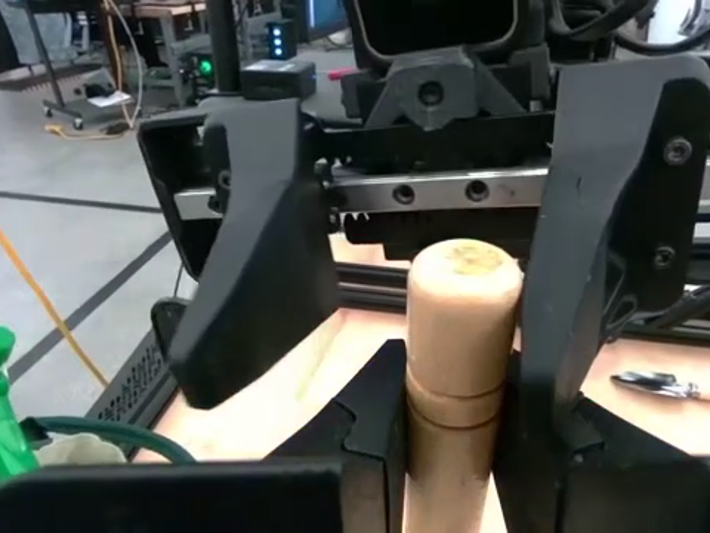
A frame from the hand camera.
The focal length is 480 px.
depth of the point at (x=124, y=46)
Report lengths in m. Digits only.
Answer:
4.29
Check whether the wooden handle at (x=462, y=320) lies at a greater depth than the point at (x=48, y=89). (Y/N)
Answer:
N
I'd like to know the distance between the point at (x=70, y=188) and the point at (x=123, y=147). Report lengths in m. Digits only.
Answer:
0.73
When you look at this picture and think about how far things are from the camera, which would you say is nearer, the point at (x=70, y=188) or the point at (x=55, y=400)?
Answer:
point at (x=55, y=400)
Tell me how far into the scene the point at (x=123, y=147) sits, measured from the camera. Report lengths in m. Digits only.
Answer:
3.63
